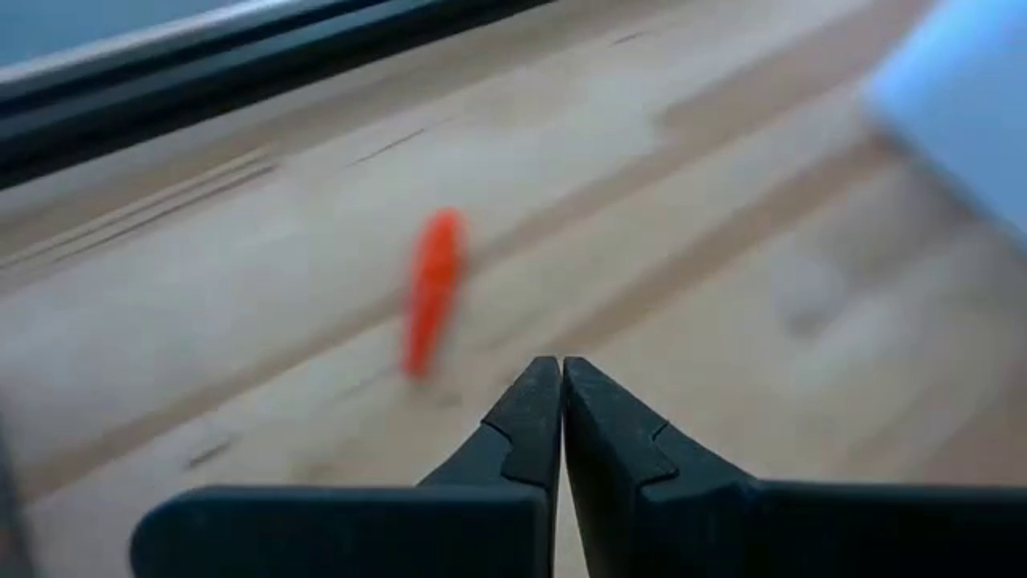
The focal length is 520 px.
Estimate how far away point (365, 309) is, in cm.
17.6
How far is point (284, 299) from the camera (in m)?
0.172
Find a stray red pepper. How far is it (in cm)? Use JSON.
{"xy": [429, 293], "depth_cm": 18.2}
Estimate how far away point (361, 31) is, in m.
0.197
